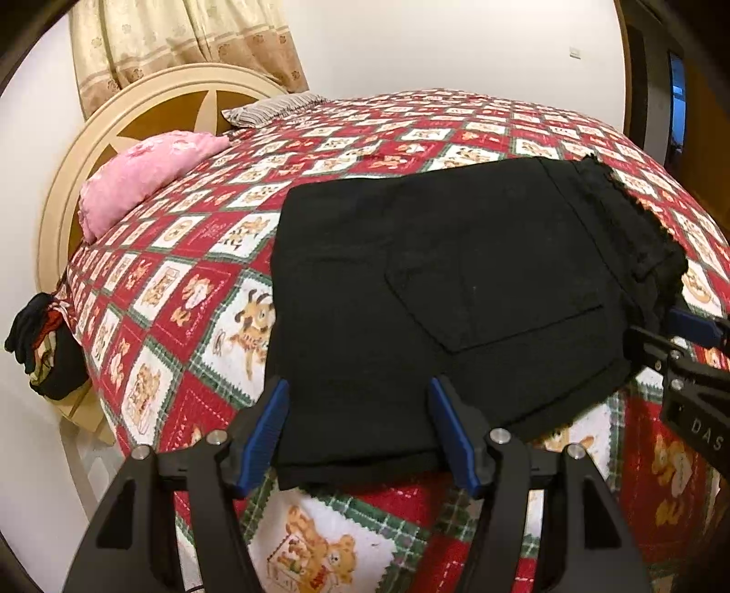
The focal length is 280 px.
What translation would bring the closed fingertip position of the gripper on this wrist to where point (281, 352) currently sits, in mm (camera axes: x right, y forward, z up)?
(-37, 1, 15)

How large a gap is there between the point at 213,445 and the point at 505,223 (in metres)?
0.191

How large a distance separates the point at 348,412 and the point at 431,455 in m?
0.038

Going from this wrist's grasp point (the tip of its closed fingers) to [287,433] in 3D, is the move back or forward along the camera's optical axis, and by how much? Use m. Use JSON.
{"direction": "back", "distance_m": 0.023}

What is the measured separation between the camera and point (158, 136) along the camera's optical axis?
0.711 meters

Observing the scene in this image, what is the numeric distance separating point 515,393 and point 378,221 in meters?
0.135

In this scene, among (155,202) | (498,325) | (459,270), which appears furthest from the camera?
(155,202)

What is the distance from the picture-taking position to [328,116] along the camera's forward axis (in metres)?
0.803

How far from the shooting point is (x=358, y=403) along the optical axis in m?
0.112

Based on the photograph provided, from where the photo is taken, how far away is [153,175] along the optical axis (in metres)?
0.645

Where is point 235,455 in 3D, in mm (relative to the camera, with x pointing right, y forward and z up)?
(-35, 67, -41)

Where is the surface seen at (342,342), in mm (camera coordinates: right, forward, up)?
(-6, 128, -15)

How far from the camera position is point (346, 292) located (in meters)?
0.146

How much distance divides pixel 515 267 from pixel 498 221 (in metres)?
0.040

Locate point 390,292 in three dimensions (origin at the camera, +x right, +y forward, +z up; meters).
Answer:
(0.018, 0.144, 0.010)

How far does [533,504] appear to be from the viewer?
83mm

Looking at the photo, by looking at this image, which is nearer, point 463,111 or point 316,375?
point 316,375

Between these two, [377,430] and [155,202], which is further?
[155,202]

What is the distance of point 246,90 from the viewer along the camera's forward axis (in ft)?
3.961

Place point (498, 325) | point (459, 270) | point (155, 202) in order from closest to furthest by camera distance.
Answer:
point (498, 325)
point (459, 270)
point (155, 202)

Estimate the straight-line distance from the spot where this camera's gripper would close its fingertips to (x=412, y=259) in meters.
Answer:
0.076

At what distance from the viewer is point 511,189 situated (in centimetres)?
16.8

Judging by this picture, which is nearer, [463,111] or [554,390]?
[554,390]

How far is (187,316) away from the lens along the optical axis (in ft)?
0.693

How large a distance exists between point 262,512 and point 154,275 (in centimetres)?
30.3

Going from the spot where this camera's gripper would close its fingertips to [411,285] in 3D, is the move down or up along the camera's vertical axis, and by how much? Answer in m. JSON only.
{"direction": "up", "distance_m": 0.048}

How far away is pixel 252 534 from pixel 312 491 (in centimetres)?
5.0
